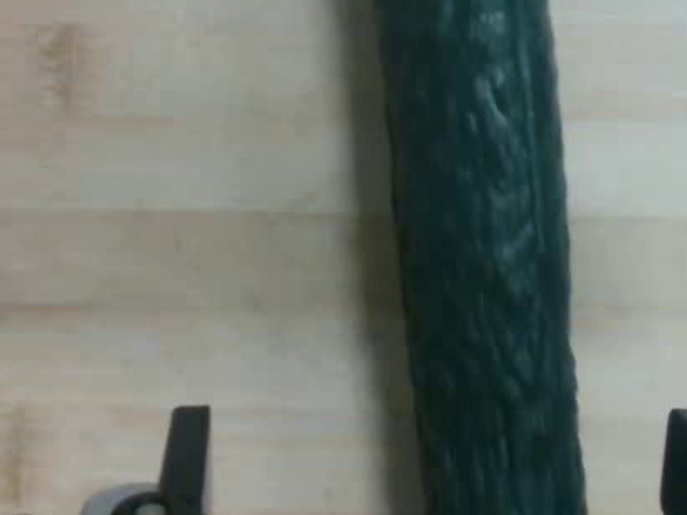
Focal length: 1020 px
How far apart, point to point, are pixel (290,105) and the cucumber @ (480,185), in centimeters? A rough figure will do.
6
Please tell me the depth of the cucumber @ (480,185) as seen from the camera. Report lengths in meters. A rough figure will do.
0.21
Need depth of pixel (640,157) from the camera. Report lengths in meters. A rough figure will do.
0.26
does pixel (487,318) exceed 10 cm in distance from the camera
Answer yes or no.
yes
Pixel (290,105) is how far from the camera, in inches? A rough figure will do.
10
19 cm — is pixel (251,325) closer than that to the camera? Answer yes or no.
no
